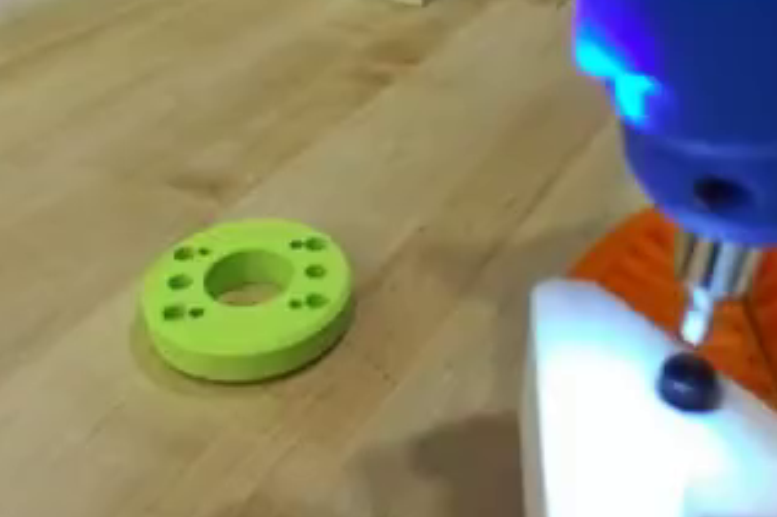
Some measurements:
Prompt: need width of the lime-green disc
No need to be exact.
Response: 9 centimetres.

